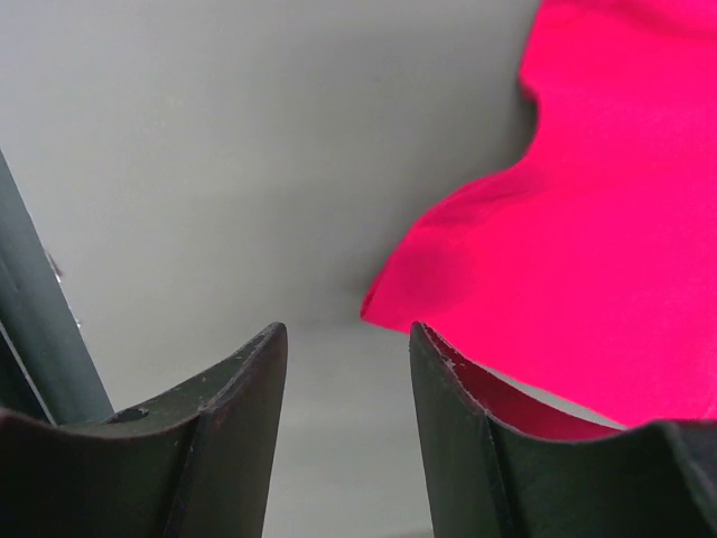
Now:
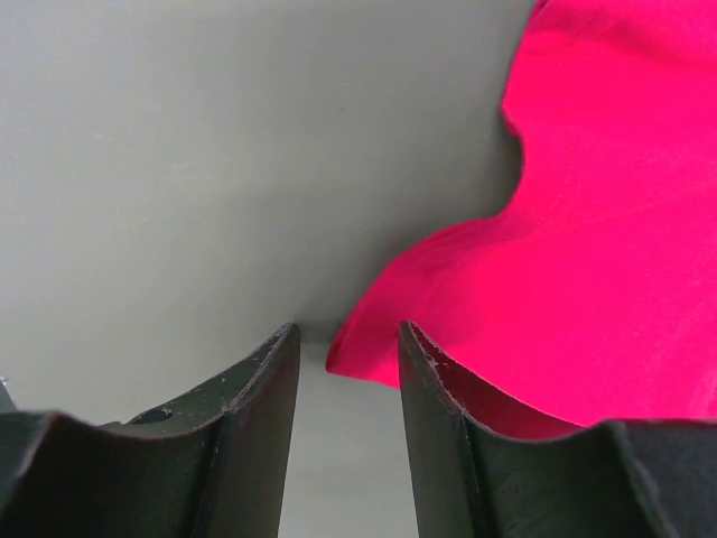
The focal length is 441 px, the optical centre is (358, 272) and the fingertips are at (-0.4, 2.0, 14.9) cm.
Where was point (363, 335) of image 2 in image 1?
[393, 287]
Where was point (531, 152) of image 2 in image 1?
[546, 114]
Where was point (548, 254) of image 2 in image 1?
[562, 210]
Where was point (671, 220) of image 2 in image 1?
[677, 178]
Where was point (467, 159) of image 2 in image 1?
[488, 122]
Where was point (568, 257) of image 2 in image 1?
[581, 212]
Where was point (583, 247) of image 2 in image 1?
[594, 203]
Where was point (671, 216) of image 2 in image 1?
[677, 175]
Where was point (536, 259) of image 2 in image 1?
[551, 214]
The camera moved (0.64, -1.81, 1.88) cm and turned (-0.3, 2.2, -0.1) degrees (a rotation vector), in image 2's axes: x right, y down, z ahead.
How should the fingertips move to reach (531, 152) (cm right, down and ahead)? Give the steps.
In image 1: (546, 114)
Lens distortion: small
Without the rotation = (546, 114) rotated by (0.3, -2.2, 0.1) degrees = (527, 114)
Disparity in y = 114 - 152 = -38 px
Pixels from centre = 114 - 272 = -158 px
Depth = (focal length × move down - pixels from centre × move ahead) / disparity = (441 × (-1.81) - (-158) × 1.88) / (-38) = (-798.21 - (-297.04)) / (-38) = -501.17 / (-38) = 13.2 cm
Right of the camera = (x - centre x) × depth / focal length = (531 - 358) × 13.2 / 441 = 5.2 cm
Down from the camera = (y - centre y) × depth / focal length = (152 - 272) × 13.2 / 441 = -3.6 cm
Offset = (right, down, depth) - fingertips = (5.2, -3.6, 13.2) - (-0.4, 2.0, 14.9) = (5.6, -5.6, -1.7) cm
Would the fingertips close on that exact spot? no
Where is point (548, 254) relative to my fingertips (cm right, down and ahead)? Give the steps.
In image 1: (562, 210)
Lens distortion: small
Without the rotation = (562, 210) rotated by (0.3, -2.2, 0.1) degrees = (542, 209)
Disparity in y = 209 - 254 = -45 px
Pixels from centre = 209 - 272 = -63 px
Depth = (focal length × move down - pixels from centre × move ahead) / disparity = (441 × (-1.81) - (-63) × 1.88) / (-45) = (-798.21 - (-118.44)) / (-45) = -679.77 / (-45) = 15.1 cm
Right of the camera = (x - centre x) × depth / focal length = (548 - 358) × 15.1 / 441 = 6.5 cm
Down from the camera = (y - centre y) × depth / focal length = (254 - 272) × 15.1 / 441 = -0.6 cm
Offset = (right, down, depth) - fingertips = (6.5, -0.6, 15.1) - (-0.4, 2.0, 14.9) = (6.9, -2.6, 0.2) cm
Would the fingertips close on that exact spot? no
